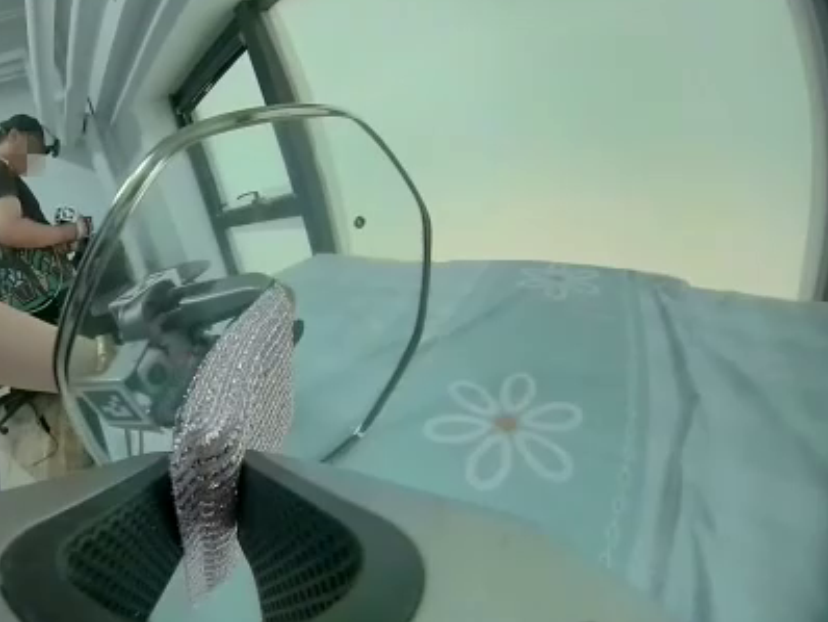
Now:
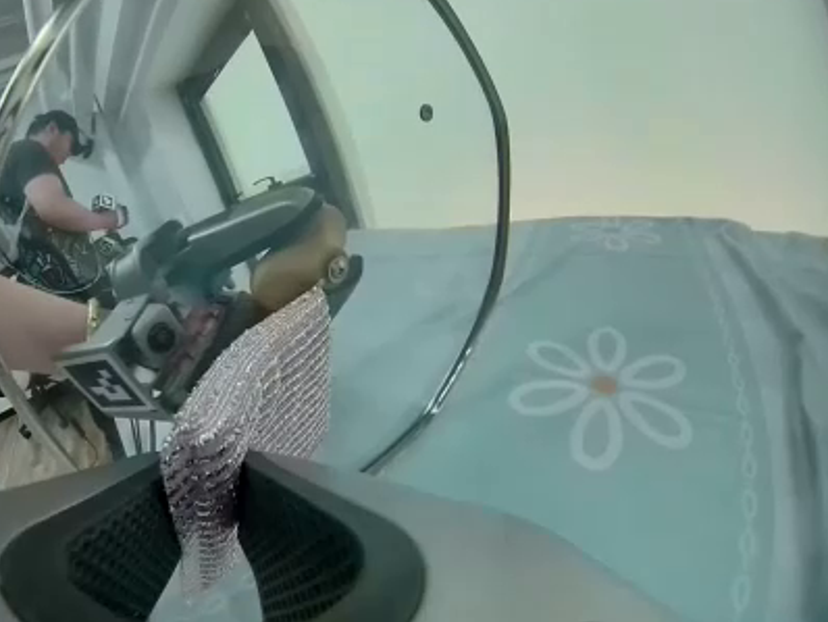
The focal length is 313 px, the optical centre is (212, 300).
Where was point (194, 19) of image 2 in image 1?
[191, 35]
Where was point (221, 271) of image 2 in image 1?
[204, 324]
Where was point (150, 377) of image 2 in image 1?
[147, 400]
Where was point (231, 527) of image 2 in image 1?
on the gripper
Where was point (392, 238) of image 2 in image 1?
[360, 268]
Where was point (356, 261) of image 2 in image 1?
[298, 328]
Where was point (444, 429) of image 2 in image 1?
[367, 448]
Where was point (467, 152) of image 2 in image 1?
[437, 188]
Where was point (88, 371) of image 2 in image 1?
[101, 396]
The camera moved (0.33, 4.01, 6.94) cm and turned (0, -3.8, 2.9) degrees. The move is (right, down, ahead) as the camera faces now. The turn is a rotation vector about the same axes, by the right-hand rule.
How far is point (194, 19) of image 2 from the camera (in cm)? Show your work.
Same point in image 1: (191, 35)
Lens distortion: too large to triangulate
Estimated depth ≈ 111.8 cm
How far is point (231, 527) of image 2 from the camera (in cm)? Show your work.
Same point in image 1: it moves with the camera, so can't triangulate
Estimated depth ≈ 9.5 cm
